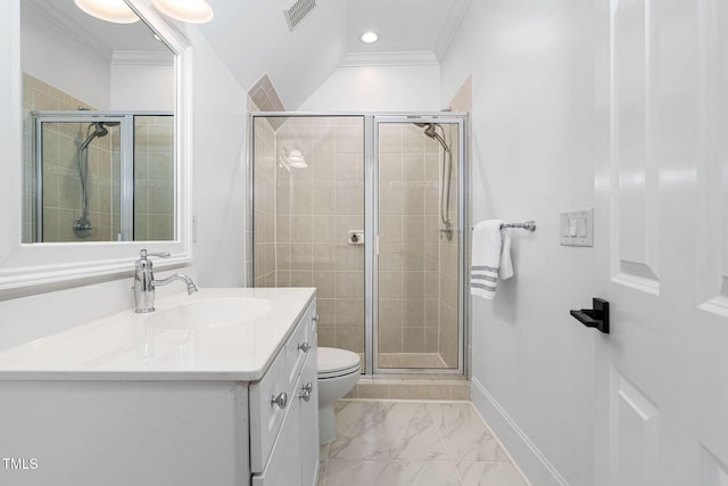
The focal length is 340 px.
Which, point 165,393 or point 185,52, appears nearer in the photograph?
point 165,393

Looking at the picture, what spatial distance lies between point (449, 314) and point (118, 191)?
6.58ft

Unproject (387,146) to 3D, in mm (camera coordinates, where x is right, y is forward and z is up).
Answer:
(161, 2357, 666)

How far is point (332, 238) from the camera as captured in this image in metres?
2.44

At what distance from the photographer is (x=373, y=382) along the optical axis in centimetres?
218

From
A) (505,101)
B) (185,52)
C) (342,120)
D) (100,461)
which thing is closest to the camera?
(100,461)

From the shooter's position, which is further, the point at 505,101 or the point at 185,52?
the point at 505,101

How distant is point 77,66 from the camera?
0.89 meters

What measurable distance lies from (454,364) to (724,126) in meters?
2.14

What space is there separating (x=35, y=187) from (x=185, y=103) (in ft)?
2.46

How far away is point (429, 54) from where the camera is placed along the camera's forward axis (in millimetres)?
2896

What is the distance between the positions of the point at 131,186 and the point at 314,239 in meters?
1.40

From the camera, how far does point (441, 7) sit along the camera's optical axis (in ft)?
7.59

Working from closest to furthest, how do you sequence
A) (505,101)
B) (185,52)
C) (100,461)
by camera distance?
(100,461) < (185,52) < (505,101)

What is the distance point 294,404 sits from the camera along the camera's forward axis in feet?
2.87

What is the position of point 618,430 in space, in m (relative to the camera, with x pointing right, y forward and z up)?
(0.47, 0.64, -0.35)

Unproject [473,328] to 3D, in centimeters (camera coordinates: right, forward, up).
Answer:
(69, 217, -54)

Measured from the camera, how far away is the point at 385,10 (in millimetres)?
2359

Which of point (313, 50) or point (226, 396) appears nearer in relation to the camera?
point (226, 396)

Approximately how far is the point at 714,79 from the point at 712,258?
218 mm

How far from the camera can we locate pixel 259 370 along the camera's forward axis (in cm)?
55

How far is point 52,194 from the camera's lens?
0.81 metres

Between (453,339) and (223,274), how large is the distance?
154 centimetres
